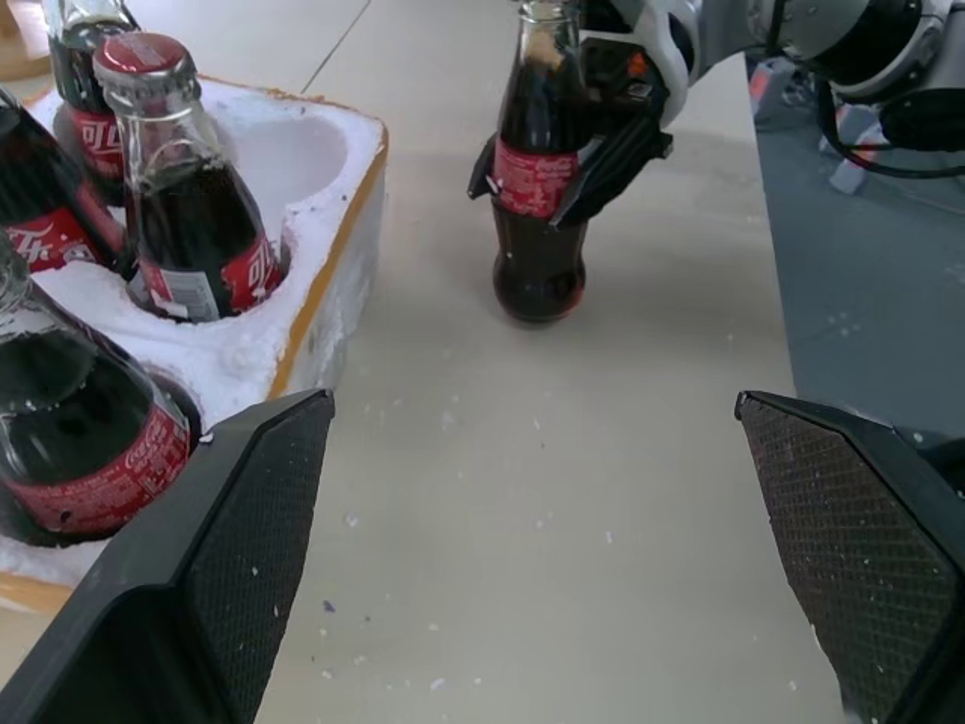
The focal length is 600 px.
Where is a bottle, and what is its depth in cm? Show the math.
Pixel: (208, 264)
Endpoints: (117, 37), (228, 315)
Span in pixels = sqrt((228 - 117)^2 + (315 - 37)^2) = 299 px
Physical span ≈ 10.1 cm
Depth = focal length * physical span / span in pixels = 600 * 10.1 / 299 = 20.3 cm
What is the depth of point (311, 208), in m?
0.270
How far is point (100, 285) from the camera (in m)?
0.234
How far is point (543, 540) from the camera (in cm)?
28.7
